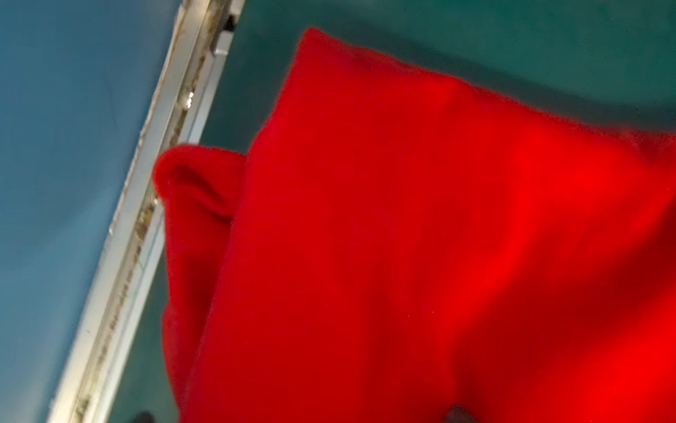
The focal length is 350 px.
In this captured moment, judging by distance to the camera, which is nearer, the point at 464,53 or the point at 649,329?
the point at 649,329

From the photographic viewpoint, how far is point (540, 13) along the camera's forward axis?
131 millimetres

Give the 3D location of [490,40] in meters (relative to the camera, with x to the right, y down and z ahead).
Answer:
(0.054, -0.058, 0.131)

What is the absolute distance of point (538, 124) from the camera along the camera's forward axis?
4.67 inches

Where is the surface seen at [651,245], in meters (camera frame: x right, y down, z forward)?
(0.091, 0.009, 0.114)

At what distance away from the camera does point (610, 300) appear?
11.3 cm

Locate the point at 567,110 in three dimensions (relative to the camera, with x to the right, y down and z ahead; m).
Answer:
(0.076, -0.032, 0.126)

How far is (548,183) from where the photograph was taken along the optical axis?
11.5cm

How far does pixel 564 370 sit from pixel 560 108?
0.255 ft

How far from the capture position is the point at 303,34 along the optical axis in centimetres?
13.8

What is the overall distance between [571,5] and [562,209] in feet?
0.229

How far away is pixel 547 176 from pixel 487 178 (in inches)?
0.70

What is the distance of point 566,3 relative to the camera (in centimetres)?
13.0

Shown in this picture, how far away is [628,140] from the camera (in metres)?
0.119

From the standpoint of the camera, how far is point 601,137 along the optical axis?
11.7cm

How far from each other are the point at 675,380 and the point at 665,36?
3.97 inches

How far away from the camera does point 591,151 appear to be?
0.380 ft
